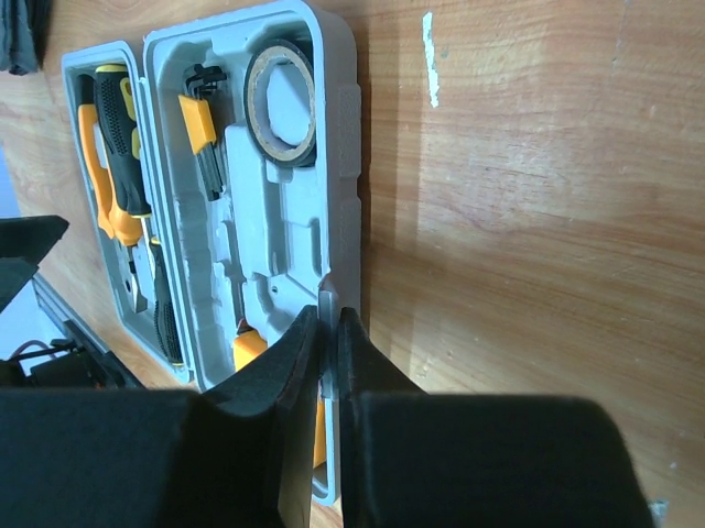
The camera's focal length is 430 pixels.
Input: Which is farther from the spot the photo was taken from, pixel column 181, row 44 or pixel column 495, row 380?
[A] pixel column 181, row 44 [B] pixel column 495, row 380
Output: A
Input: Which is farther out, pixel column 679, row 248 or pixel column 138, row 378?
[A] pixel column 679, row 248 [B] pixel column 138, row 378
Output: B
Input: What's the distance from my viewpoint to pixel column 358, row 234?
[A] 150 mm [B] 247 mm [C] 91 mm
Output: A
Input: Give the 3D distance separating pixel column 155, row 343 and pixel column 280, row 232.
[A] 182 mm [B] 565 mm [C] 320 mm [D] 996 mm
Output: A
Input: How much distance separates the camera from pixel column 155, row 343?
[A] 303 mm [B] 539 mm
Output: A
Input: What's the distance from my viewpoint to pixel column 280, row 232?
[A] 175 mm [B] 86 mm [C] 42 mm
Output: A
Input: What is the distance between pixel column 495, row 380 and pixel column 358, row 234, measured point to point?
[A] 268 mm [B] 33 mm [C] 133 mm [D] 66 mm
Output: D
